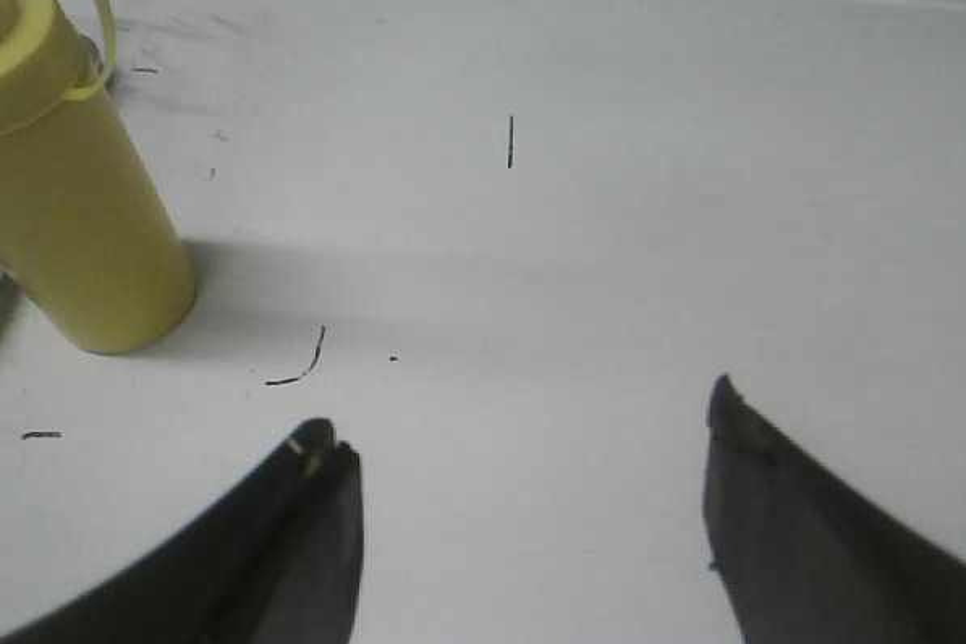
Q1. Should the TCP slide left or right to align with the bottle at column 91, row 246?
[A] left
[B] right
A1. A

